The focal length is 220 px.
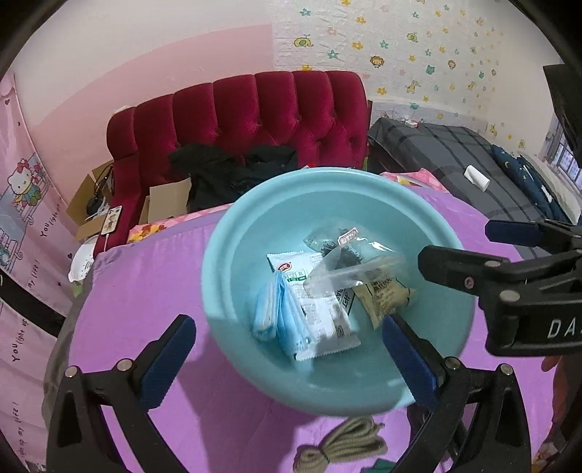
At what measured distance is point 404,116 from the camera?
3.501 ft

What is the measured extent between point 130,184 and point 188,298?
803 millimetres

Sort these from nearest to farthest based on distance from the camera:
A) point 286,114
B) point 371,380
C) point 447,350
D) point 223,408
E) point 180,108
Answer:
point 447,350
point 371,380
point 223,408
point 180,108
point 286,114

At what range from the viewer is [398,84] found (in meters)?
0.94

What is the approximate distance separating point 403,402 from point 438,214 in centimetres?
20.6

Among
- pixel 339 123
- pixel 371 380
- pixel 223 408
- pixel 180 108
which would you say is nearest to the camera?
pixel 371 380

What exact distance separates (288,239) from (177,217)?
0.26 metres

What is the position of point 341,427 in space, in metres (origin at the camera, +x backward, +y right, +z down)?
(-0.170, 0.054, 0.177)

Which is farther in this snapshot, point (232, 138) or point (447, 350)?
point (232, 138)

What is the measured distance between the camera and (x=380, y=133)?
1.07 meters

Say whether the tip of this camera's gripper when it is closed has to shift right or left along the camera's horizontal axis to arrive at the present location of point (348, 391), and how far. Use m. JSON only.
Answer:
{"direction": "right", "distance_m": 0.045}

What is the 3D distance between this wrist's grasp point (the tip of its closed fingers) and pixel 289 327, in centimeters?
8.8

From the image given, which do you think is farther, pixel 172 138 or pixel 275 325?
pixel 172 138

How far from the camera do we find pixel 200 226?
1.111 feet

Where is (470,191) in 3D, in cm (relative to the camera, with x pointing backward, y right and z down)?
(-71.3, 80.6, -26.7)

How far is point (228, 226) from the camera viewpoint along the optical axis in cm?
22.0

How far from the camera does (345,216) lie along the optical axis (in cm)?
29.1

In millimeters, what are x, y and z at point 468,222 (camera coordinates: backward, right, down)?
(-320, 346, -55)

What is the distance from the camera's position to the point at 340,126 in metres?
0.93

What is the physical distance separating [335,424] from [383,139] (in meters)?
1.30

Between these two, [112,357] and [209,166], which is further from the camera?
[209,166]

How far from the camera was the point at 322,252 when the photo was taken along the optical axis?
291 mm

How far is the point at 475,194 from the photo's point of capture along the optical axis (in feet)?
2.30

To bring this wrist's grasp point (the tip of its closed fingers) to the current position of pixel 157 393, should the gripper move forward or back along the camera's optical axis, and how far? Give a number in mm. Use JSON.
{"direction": "back", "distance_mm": 67}

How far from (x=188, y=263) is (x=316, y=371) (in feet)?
0.72

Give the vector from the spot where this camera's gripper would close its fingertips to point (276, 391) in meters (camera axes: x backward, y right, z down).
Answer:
(0.003, -0.007, 0.057)

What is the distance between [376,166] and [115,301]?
1.41 m
